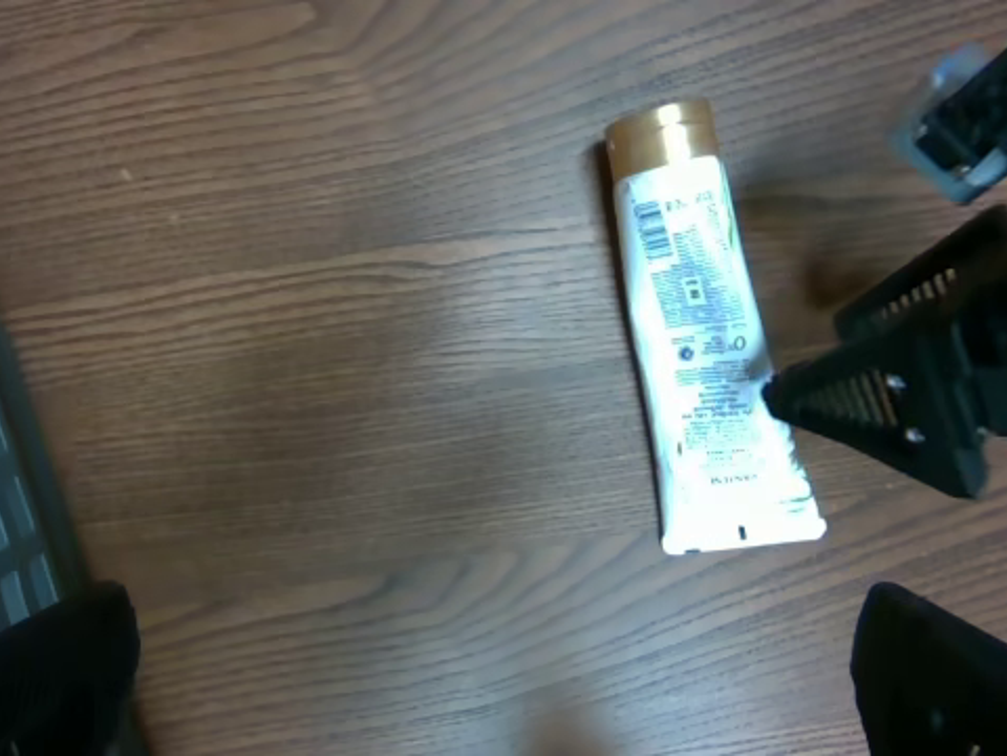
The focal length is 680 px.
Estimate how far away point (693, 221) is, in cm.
29.3
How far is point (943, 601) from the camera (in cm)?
35.9
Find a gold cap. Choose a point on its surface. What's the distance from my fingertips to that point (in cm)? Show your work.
Where the fingertips would meet: at (476, 621), depth ≈ 9.5 cm
Gold cap: at (663, 135), depth ≈ 29.3 cm
Ahead = object depth - fingertip depth = 29.3 - 9.5 = 19.8 cm
Right of the fingertips ≈ 7.9 cm
Down from the fingertips ≈ -13.9 cm
Straight-line distance = √(ahead² + right² + down²) = √(19.8² + 7.9² + (-13.9)²) = 25.4 cm
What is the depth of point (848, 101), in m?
0.34
